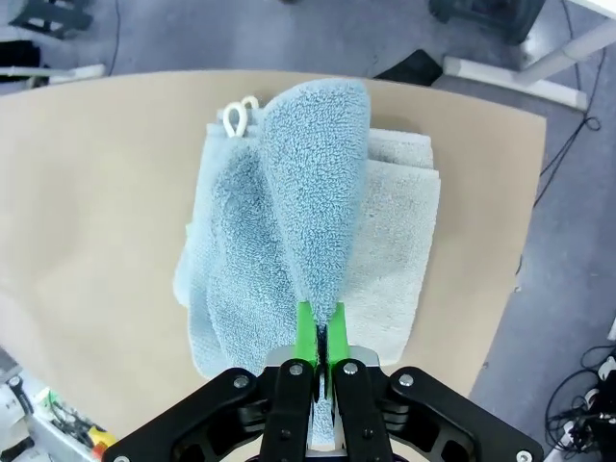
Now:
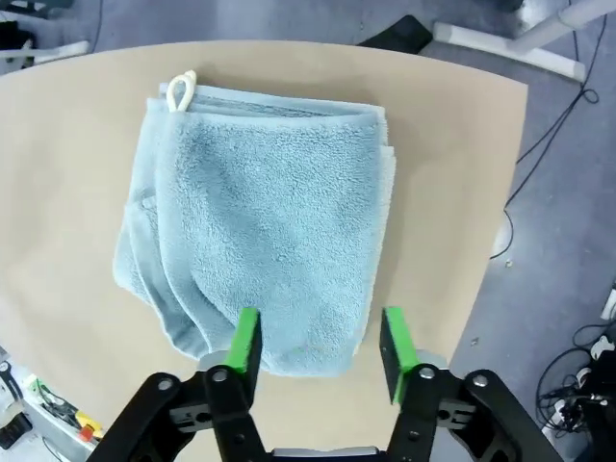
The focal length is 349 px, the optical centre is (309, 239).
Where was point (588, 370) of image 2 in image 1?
[596, 390]
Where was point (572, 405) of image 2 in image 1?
[581, 426]
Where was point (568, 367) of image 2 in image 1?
[576, 388]
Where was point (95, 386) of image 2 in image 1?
[120, 401]
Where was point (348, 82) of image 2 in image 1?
[393, 115]
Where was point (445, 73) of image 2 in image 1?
[474, 109]
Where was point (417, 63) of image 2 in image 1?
[451, 100]
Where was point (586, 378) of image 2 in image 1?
[594, 399]
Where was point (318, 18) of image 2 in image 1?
[334, 52]
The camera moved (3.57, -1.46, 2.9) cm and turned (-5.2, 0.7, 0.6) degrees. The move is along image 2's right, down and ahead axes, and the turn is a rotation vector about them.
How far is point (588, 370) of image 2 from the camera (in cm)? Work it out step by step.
In image 1: (596, 390)
Lens distortion: too large to triangulate
Estimated depth ≈ 107.0 cm
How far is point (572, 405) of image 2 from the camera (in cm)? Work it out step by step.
In image 1: (581, 426)
Lens distortion: too large to triangulate
Estimated depth ≈ 110.1 cm
